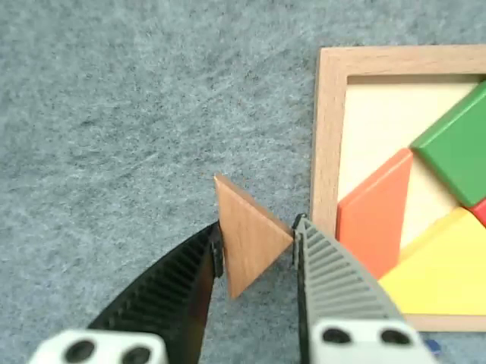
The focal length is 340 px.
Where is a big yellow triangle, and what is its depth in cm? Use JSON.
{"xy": [437, 278], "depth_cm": 14.6}
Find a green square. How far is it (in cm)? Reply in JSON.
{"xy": [451, 145], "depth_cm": 12.9}
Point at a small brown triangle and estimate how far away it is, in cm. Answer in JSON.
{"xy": [255, 236], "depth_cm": 12.4}
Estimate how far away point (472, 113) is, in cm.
12.5
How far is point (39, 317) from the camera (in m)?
0.18
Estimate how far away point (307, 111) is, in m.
0.14
